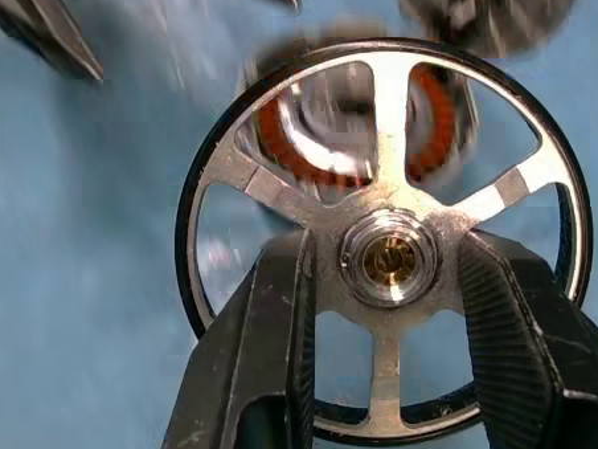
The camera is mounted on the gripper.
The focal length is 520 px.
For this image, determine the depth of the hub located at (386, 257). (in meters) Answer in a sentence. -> The z-distance from the camera to the hub located at (386, 257) is 0.095 m.
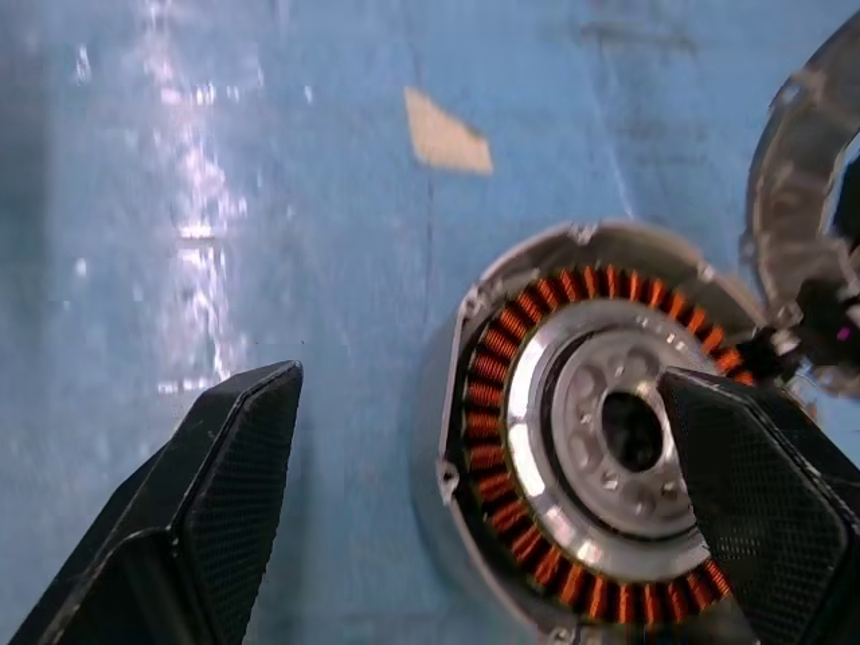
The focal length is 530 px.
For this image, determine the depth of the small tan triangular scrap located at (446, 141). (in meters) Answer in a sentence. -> The z-distance from the camera to the small tan triangular scrap located at (446, 141) is 0.169 m.
